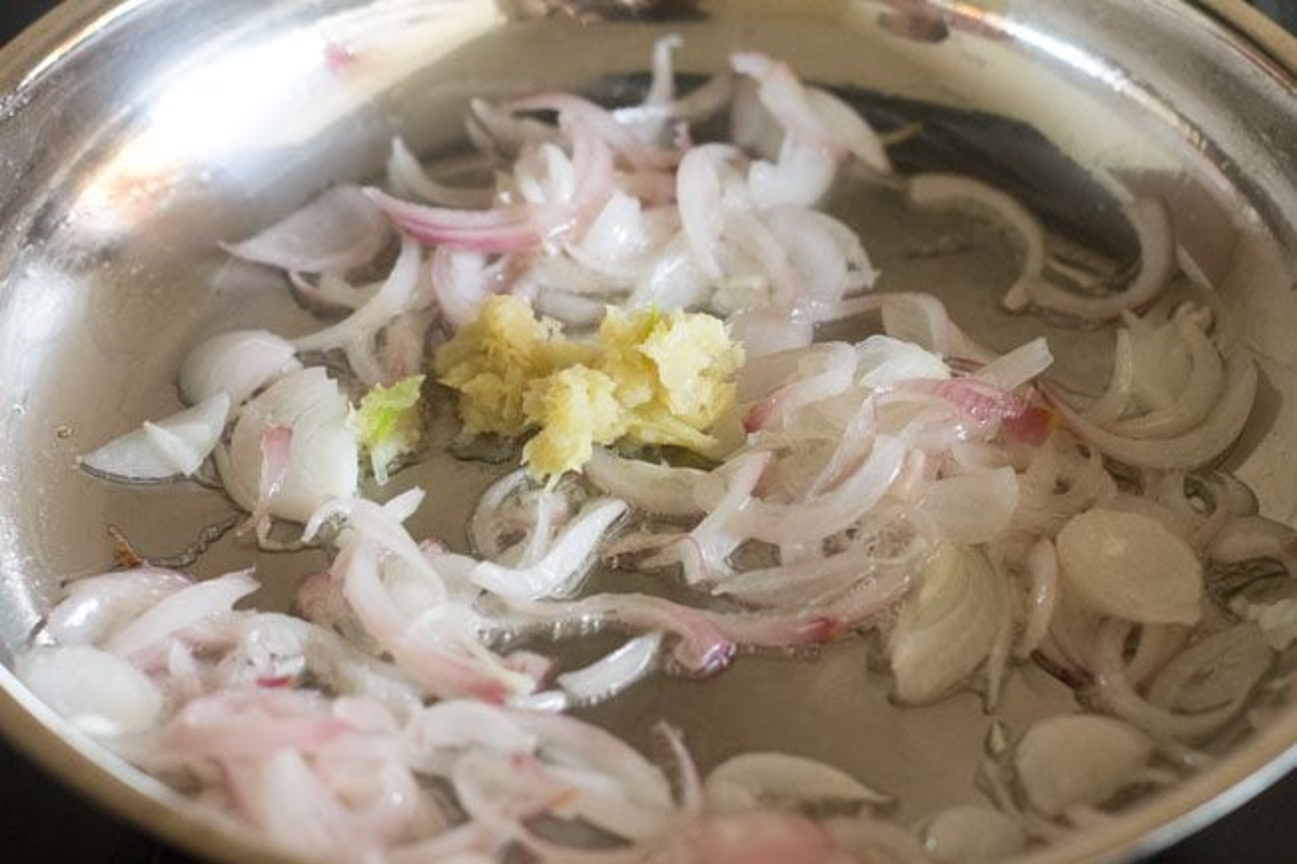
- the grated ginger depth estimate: 15.8 in.
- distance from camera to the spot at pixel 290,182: 18.3 in.
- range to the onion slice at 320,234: 17.9 in.
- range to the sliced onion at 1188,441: 16.0 in.
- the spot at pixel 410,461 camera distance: 16.3 in.
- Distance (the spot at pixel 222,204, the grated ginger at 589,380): 3.9 in.
